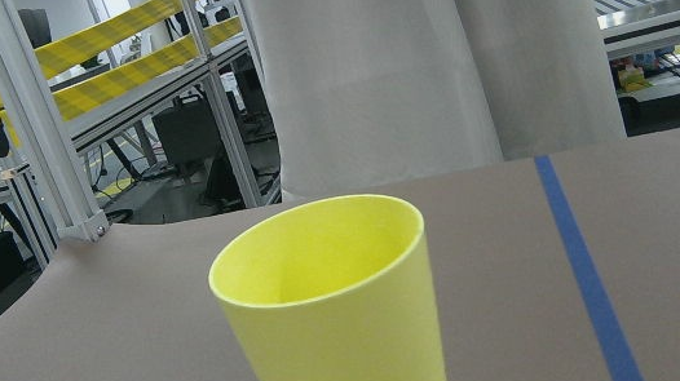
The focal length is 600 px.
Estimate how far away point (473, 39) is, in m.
0.95
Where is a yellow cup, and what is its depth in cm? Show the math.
Position in the image: (308, 345)
Opposite edges: (239, 342), (436, 312)
Span in the image = √((436 - 239)² + (342 - 312)²) = 199 px
Real span ≈ 6.8 cm
Distance = focal length · real span / span in the image = 600 · 6.8 / 199 = 20.5 cm
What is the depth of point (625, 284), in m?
0.28
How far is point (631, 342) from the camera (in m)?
0.24
